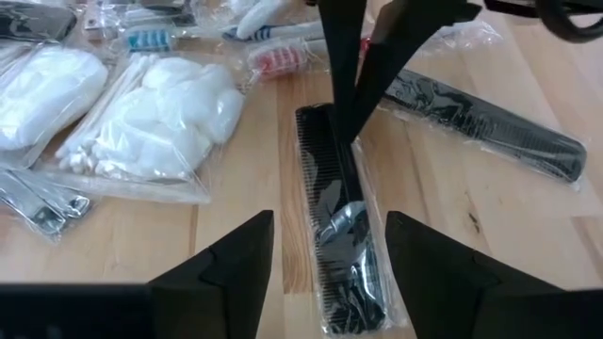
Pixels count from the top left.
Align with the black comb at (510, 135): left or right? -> right
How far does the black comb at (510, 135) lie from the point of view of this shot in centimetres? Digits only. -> 18.4
